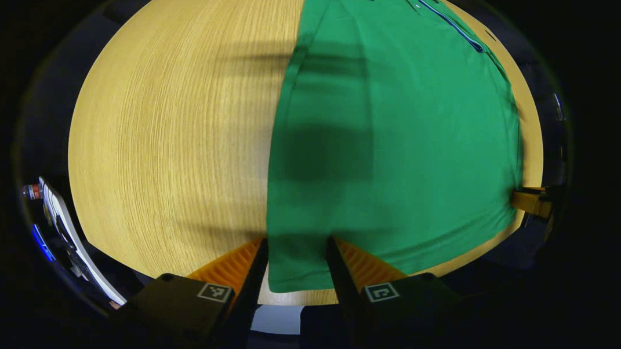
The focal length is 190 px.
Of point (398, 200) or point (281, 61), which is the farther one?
point (398, 200)

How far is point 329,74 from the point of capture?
0.420 feet

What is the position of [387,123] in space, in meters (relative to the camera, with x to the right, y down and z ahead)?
(0.063, -0.046, 0.137)

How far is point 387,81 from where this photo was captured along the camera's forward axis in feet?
0.432

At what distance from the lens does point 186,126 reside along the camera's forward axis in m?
0.125

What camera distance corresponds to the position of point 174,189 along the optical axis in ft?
0.427

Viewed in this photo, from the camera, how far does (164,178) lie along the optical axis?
128 millimetres

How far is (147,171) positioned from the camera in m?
0.125

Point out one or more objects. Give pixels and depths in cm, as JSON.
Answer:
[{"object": "green polo shirt", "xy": [396, 130], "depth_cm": 13.8}, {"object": "wooden table", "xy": [164, 130], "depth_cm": 12.3}]

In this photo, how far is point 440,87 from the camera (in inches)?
5.39

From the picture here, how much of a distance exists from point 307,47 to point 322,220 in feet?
0.540

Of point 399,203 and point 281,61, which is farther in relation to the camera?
point 399,203

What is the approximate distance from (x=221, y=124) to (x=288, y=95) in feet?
0.190

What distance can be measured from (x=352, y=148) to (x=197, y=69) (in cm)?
16.0

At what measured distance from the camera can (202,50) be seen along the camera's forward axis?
0.384 feet

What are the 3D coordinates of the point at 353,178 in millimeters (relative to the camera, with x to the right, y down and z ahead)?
(33, 4, 140)

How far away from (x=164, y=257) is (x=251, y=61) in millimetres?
242
